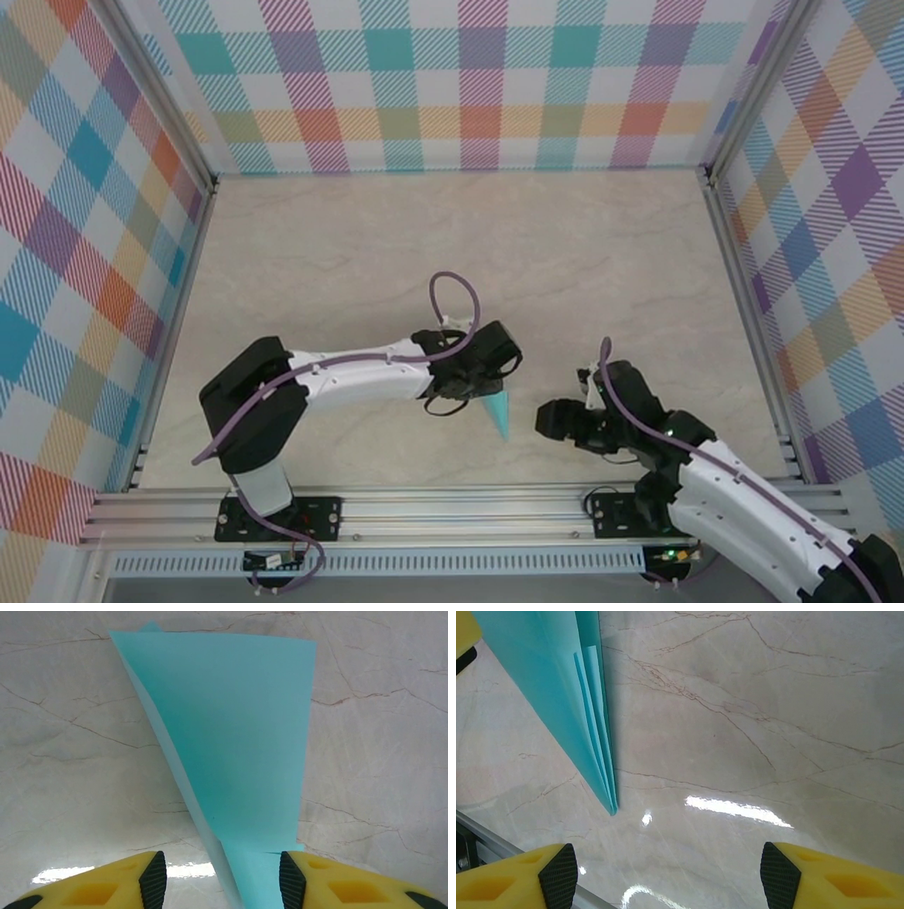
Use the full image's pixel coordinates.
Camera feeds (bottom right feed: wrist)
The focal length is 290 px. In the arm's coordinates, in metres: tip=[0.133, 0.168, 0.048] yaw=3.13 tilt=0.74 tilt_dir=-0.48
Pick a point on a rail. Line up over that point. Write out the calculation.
Rail: at (499, 845)
Going straight down, the gripper lands at: (729, 817)
Offset right in the image ~ -0.269 m
Offset up in the image ~ -0.099 m
Image right, in the arm's axes = (cos(yaw), sin(yaw)) = (cos(3.13), sin(3.13)) = (-1.000, 0.012)
Image up, in the arm's axes = (-sin(yaw), cos(yaw)) = (-0.012, -1.000)
Move = offset right * image right + offset up * image up = -0.269 * (-1.000, 0.012) + (-0.099) * (-0.012, -1.000) = (0.270, 0.096) m
Goal = tip + move = (0.133, 0.168) + (0.270, 0.096) = (0.403, 0.264) m
Distance to move = sqrt(0.270**2 + 0.096**2) = 0.287 m
Lined up already (within 0.02 m)? 0.287 >= 0.02, so no
